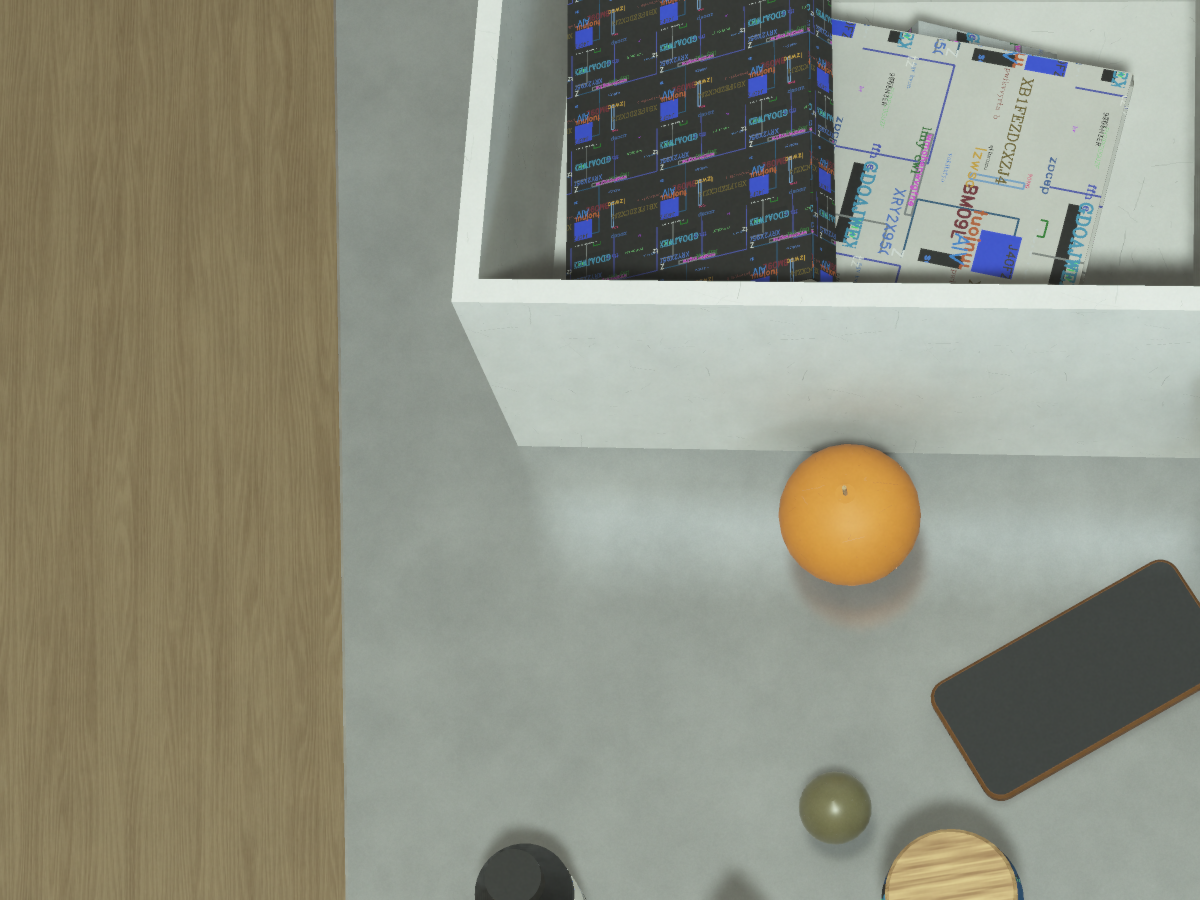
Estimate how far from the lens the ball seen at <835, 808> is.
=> 1.80 m
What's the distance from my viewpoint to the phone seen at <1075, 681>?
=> 1.83 m
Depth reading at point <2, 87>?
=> 2.95 m
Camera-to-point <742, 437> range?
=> 1.90 m
